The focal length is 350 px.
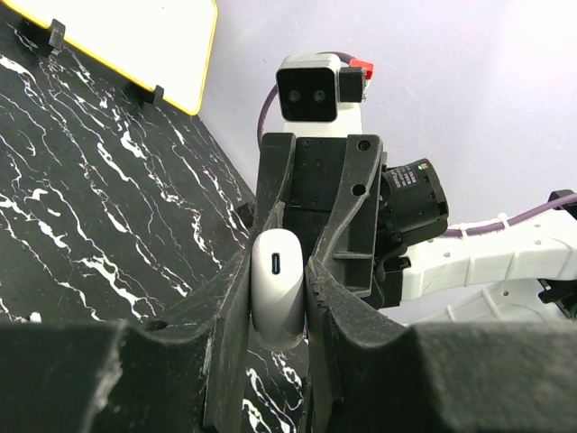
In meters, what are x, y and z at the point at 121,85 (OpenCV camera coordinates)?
(-0.229, -0.190, 0.500)

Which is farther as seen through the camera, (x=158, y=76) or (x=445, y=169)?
(x=445, y=169)

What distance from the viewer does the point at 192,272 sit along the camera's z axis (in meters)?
0.43

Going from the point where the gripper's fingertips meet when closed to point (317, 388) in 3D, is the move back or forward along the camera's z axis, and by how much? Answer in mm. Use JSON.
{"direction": "back", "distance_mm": 62}

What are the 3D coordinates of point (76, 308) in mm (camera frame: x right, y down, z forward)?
(-168, 73, 285)

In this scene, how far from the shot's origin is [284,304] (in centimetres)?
12.3

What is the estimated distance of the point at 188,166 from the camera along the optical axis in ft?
1.79

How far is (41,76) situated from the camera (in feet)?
1.25

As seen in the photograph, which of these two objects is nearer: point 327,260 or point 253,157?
point 327,260

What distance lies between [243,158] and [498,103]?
18.42 inches

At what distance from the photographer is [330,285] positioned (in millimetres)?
106

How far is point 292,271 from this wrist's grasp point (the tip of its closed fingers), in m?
0.02

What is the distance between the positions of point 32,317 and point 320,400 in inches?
10.17

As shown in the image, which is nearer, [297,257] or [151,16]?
[297,257]

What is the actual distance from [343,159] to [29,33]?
15.74 inches

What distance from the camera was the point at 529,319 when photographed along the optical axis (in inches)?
15.22

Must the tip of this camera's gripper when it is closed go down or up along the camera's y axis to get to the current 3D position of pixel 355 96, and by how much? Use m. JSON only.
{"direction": "up", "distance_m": 0.105}

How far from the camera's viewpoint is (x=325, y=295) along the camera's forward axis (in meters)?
0.10

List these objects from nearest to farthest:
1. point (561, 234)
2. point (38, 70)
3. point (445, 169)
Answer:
1. point (561, 234)
2. point (38, 70)
3. point (445, 169)

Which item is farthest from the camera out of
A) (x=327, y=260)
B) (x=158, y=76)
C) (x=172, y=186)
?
(x=158, y=76)

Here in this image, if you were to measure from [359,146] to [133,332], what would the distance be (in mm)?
206

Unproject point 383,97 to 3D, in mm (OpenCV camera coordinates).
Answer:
(184, -220, 639)

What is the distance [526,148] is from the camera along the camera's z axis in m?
0.62

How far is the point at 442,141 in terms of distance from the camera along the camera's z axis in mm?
643

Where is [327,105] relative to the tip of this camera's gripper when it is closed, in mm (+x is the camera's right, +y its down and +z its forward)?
(34, -99, 101)

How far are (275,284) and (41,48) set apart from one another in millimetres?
430

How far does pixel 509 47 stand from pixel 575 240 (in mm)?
396
